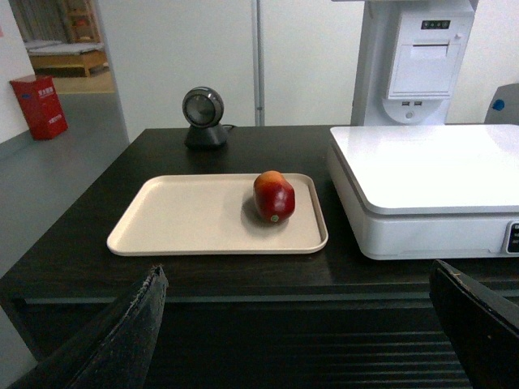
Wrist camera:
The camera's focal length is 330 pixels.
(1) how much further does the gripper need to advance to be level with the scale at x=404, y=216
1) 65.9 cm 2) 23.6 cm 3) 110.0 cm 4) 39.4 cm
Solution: 2)
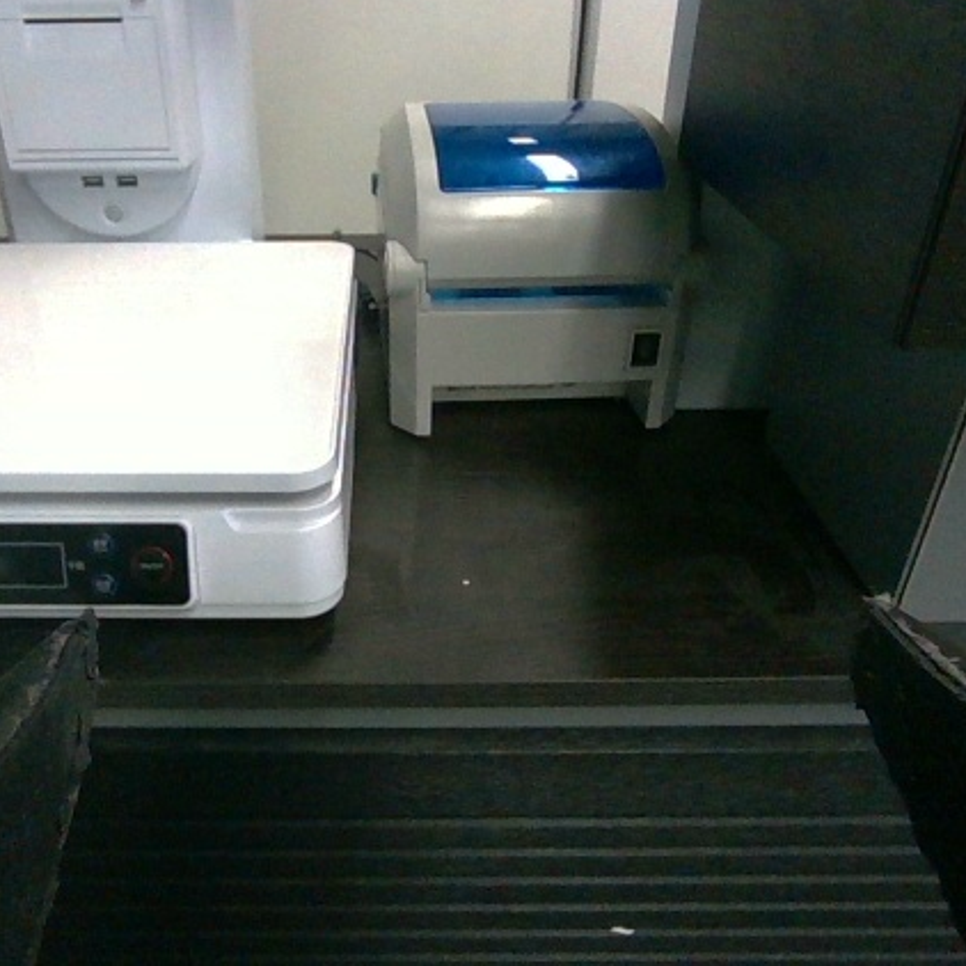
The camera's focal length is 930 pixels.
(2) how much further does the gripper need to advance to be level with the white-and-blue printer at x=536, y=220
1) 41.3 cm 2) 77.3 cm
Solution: 1)
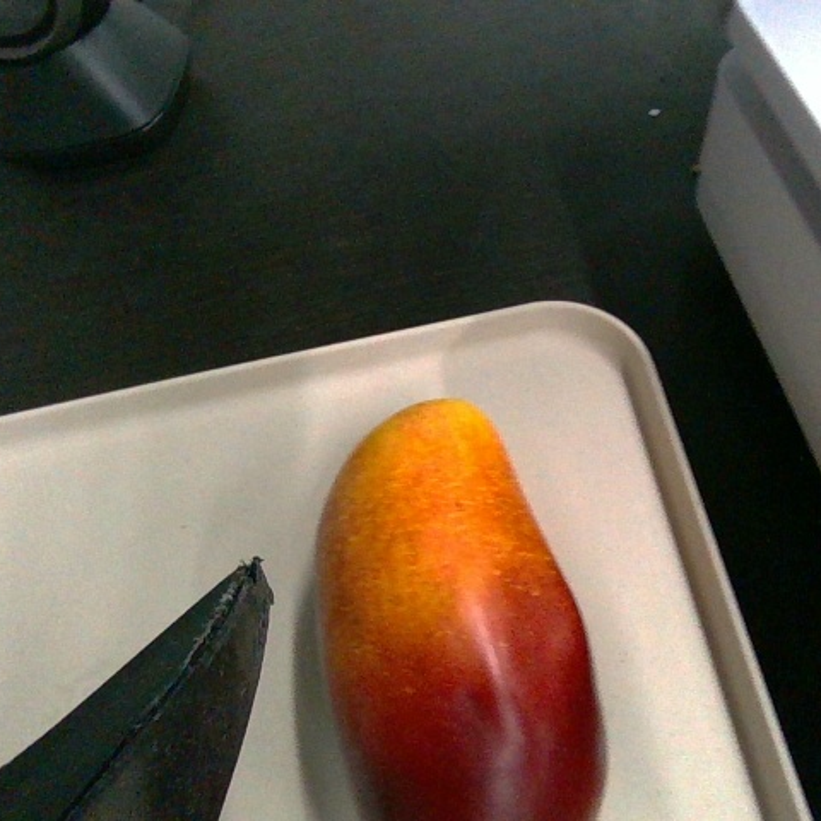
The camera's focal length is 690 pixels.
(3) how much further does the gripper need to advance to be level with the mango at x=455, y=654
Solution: 2.0 cm
